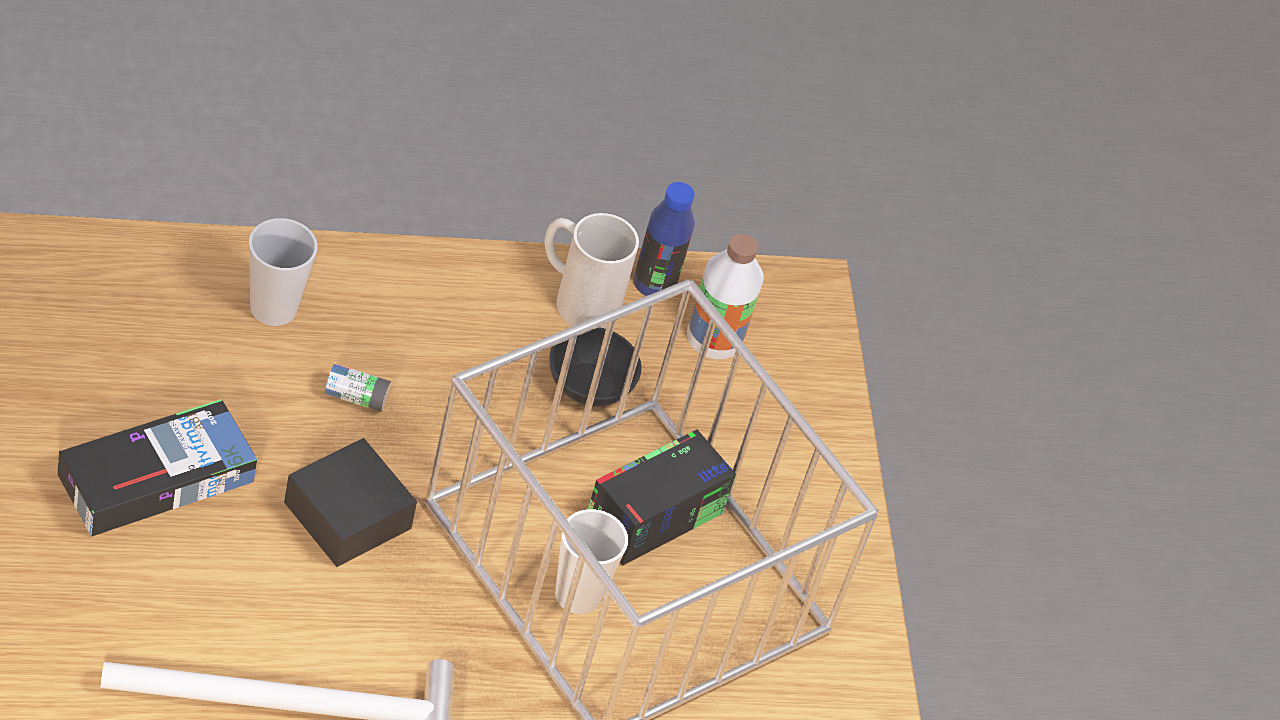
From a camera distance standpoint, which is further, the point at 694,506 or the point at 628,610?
the point at 694,506

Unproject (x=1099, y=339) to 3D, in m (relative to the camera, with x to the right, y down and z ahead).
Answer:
(0.677, -0.030, 4.921)

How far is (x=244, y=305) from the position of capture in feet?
11.431

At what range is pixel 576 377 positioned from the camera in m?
3.499

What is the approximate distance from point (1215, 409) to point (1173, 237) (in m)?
0.331

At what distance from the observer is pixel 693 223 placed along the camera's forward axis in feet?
11.572

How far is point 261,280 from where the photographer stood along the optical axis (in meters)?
3.415

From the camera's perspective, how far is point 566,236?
4.857m

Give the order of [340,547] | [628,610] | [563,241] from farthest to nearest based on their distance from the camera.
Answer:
[563,241] > [340,547] > [628,610]

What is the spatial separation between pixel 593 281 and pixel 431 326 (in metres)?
0.179

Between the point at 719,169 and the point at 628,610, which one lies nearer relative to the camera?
the point at 628,610

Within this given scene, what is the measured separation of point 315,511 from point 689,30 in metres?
2.039

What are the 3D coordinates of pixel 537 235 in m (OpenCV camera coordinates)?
(-0.149, -0.181, 4.848)

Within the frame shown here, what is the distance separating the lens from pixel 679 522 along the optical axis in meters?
3.372

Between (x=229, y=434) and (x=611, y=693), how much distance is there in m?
0.481

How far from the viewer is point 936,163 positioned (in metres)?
5.088

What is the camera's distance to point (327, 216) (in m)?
4.798

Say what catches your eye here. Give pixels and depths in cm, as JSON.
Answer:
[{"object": "cup", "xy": [279, 269], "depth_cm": 339.0}]
